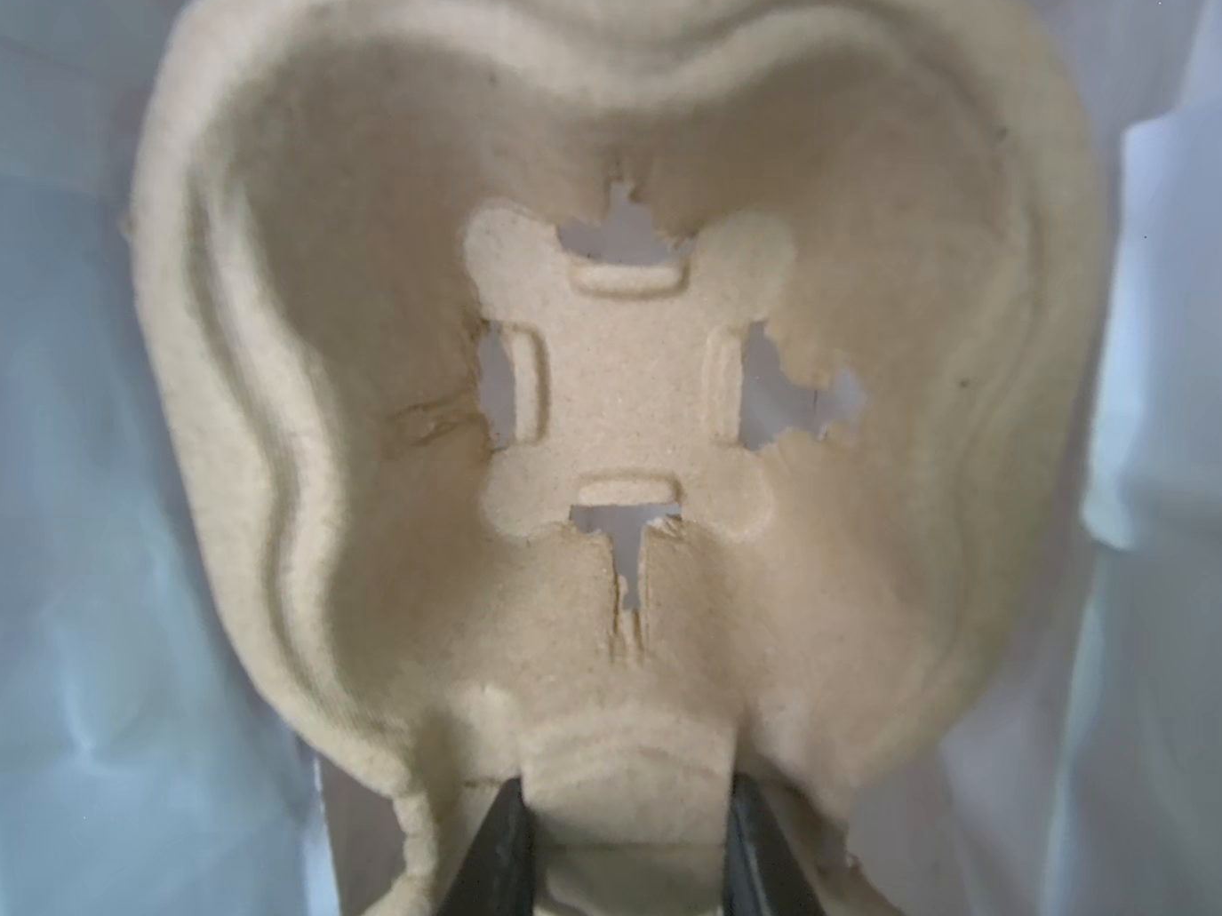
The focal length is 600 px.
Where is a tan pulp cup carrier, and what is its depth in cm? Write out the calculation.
Location: (404, 107)
Endpoints: (185, 482), (1054, 482)
Span in the image = 1054 - 185 = 869 px
Actual span ~ 10.6 cm
Distance from the camera = focal length * actual span / span in the image = 600 * 10.6 / 869 = 7.3 cm
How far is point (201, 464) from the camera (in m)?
0.072
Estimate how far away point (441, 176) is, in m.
0.080
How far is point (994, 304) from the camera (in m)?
0.068
